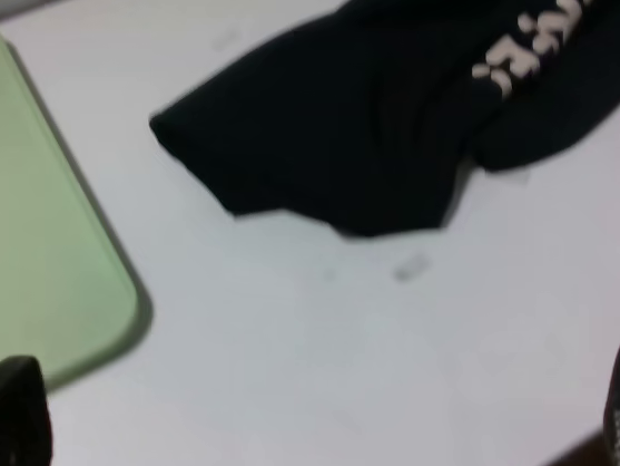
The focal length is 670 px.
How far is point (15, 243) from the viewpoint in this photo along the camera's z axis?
1.463 ft

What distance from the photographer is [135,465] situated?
0.362 meters

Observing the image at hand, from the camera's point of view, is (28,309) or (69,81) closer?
(28,309)

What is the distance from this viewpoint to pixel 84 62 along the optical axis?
21.95 inches

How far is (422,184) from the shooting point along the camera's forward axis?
0.444 meters

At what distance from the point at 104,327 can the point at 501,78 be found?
1.031 ft

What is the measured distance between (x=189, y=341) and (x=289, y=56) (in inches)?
9.35

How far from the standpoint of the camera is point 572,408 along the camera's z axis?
0.374 meters

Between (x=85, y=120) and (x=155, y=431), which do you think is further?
(x=85, y=120)

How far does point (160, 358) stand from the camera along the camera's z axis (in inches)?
15.66

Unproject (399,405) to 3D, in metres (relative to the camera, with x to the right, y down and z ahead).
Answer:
(0.049, 0.095, 0.378)

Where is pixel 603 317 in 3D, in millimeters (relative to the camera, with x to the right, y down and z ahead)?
(172, 49, 406)

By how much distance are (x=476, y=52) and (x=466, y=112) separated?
54 mm

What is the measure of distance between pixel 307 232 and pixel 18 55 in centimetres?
30.9

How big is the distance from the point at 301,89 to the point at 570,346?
0.252 meters

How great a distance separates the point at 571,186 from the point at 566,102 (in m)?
0.072

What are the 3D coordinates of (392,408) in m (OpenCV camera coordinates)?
(0.045, 0.096, 0.376)

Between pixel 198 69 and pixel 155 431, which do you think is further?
pixel 198 69

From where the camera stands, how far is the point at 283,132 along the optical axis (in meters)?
0.470

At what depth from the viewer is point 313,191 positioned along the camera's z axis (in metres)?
0.449

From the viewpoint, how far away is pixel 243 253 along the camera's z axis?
440mm
